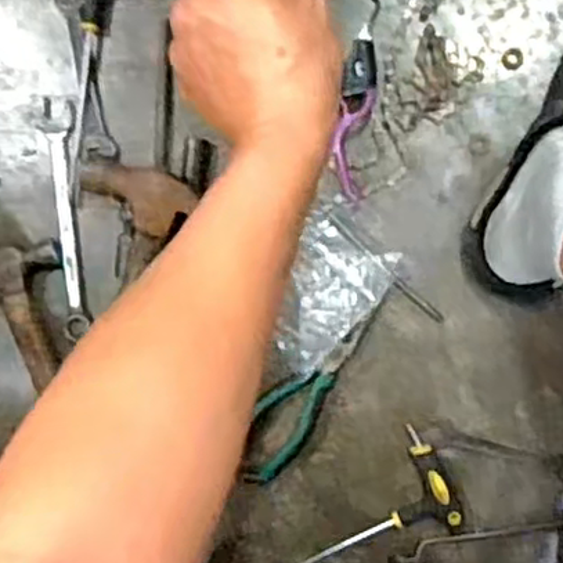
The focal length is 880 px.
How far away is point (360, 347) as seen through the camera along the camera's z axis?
77.6 centimetres

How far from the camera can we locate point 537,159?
0.669m

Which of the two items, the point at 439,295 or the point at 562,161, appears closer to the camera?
the point at 562,161

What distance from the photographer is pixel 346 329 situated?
2.498 feet

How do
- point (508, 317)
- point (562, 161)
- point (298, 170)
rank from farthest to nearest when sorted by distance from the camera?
point (508, 317) > point (562, 161) > point (298, 170)

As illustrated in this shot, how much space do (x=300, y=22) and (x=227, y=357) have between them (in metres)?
0.174

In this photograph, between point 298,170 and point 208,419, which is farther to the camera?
point 298,170

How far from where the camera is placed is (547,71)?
2.461 feet

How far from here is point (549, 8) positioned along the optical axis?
0.747 metres

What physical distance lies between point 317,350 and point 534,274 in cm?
20.8

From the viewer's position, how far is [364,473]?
30.58 inches

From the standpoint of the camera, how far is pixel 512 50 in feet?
2.465

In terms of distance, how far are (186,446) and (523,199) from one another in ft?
1.352

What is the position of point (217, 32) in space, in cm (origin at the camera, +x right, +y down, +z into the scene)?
(-3.0, -12.0, 43.3)

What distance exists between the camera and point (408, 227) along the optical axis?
76.5 centimetres

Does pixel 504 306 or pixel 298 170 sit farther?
pixel 504 306

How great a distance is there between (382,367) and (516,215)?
18.8cm

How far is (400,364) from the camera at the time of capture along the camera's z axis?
2.531 ft

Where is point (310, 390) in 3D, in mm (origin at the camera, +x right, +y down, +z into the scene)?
(26, 97, 776)

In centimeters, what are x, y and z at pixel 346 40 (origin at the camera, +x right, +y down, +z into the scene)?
(5.3, -19.4, 71.5)

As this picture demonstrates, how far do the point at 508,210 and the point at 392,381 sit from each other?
0.615ft

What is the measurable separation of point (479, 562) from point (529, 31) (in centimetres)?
46.7

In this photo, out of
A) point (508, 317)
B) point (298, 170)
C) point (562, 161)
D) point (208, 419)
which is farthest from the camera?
point (508, 317)
